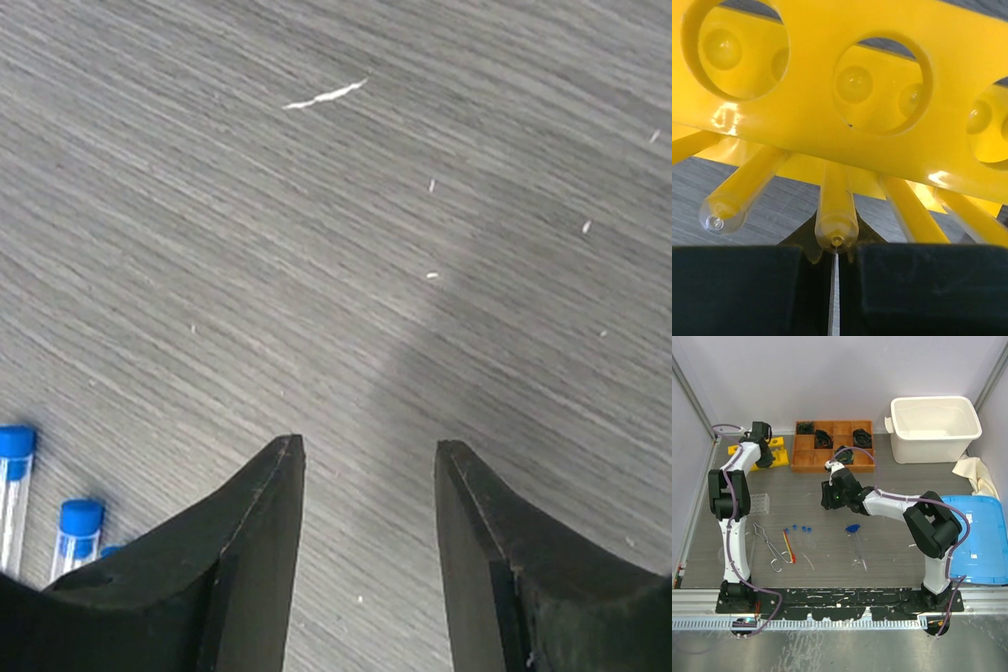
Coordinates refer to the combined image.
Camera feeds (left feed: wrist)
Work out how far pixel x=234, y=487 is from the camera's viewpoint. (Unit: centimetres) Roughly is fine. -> Depth: 11 cm.
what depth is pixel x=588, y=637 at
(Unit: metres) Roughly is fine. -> The camera is 0.05 m from pixel x=588, y=637.
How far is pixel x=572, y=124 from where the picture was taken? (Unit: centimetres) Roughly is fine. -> It's about 18 cm away.
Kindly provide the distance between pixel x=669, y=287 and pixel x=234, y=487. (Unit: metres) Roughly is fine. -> Around 0.12 m, point to point.
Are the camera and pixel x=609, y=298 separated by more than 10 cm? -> Yes.
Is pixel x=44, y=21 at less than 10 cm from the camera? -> No.
